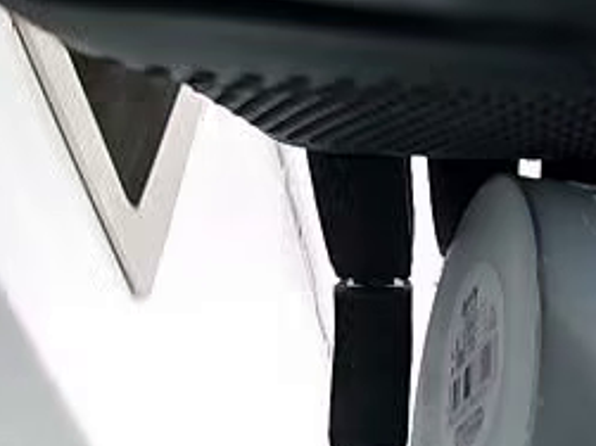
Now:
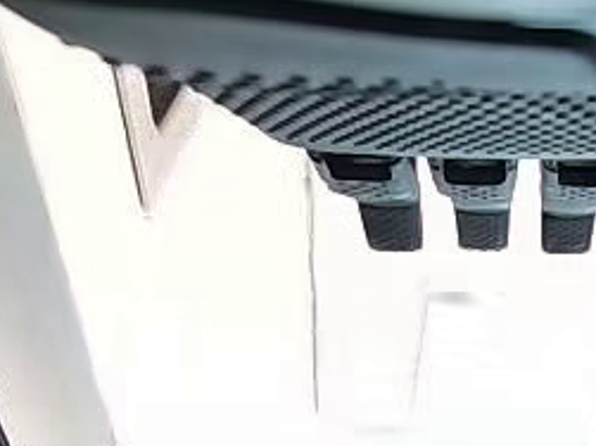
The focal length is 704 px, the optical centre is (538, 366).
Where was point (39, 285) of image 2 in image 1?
[24, 407]
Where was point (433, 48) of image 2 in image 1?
on the gripper
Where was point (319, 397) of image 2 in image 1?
hidden
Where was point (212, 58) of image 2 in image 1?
on the gripper
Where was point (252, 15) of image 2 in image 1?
on the gripper
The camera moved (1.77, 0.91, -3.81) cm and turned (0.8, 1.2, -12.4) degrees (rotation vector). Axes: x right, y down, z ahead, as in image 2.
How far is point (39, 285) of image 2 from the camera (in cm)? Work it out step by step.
In image 1: (24, 407)
Lens distortion: small
With the camera's turn undone = (24, 407) rotated by (-0.8, -1.2, 12.4) degrees = (3, 303)
Disparity in x = 3 - 39 = -36 px
Pixels from centre = 3 - 538 = -535 px
Depth = (focal length * move right - pixels from centre * move ahead) / disparity = (704 * 1.77 - (-535) * (-3.81)) / (-36) = (1246.08 - 2038.35) / (-36) = -792.27 / (-36) = 22.0 cm
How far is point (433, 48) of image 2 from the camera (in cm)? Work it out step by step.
In image 1: it moves with the camera, so can't triangulate
Depth by eye ≈ 5.0 cm
